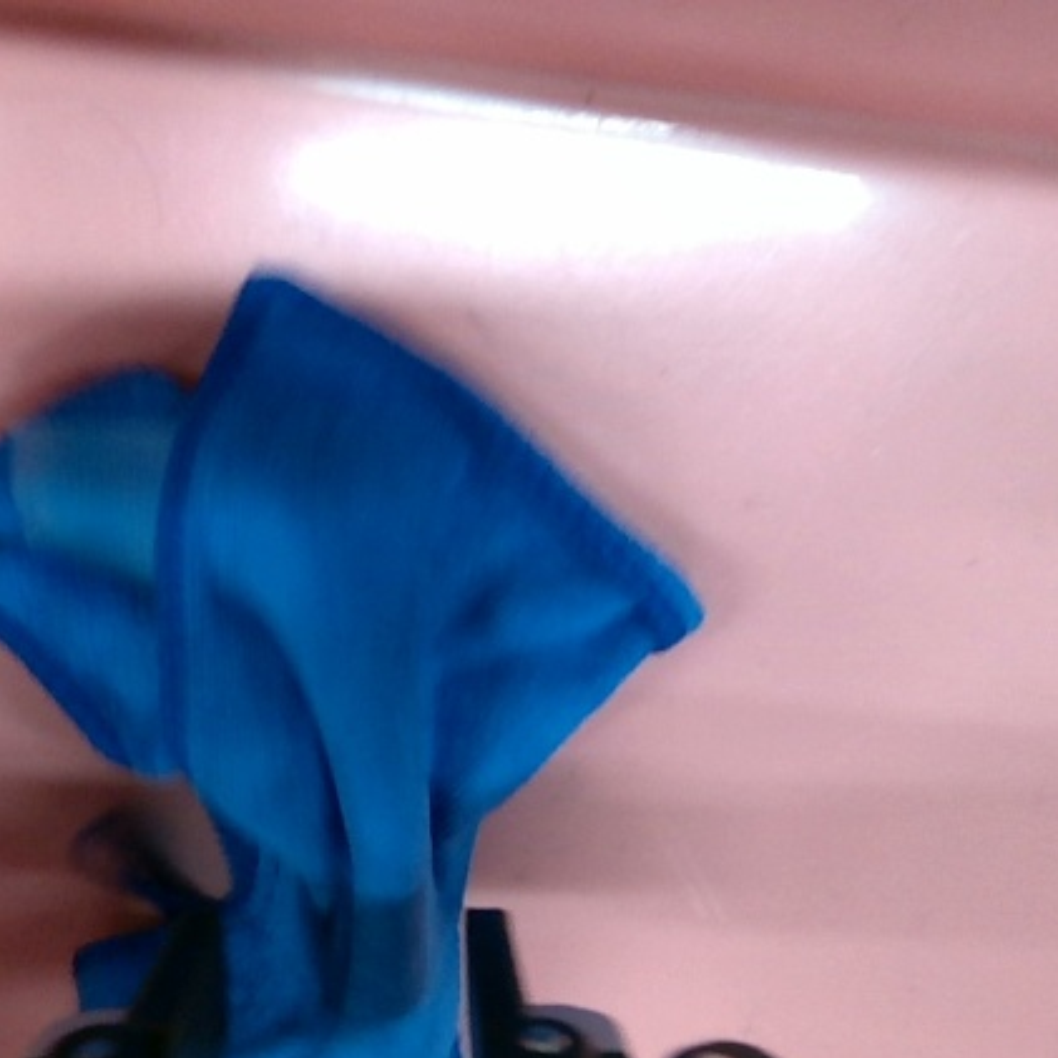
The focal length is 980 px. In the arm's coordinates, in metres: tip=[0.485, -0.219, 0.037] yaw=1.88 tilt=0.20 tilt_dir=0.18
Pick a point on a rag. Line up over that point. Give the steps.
Rag: pixel (325, 629)
Going straight down, the gripper lands at: (341, 961)
Offset right in the picture ≈ -0.001 m
Offset up in the picture ≈ 0.058 m
Picture right, in the arm's axes = (cos(yaw), sin(yaw)) = (cos(1.88), sin(1.88)) = (-0.304, 0.953)
Picture up, in the arm's axes = (-sin(yaw), cos(yaw)) = (-0.953, -0.304)
Move = offset right × picture right + offset up × picture up = -0.001 × (-0.304, 0.953) + 0.058 × (-0.953, -0.304) = (-0.055, -0.019) m
Target = tip + move = (0.485, -0.219) + (-0.055, -0.019) = (0.430, -0.238) m
Length of the move = √((-0.055)² + (-0.019)²) = 0.058 m
Lined up before moving (within 0.02 m)? 0.058 ≥ 0.02, so no
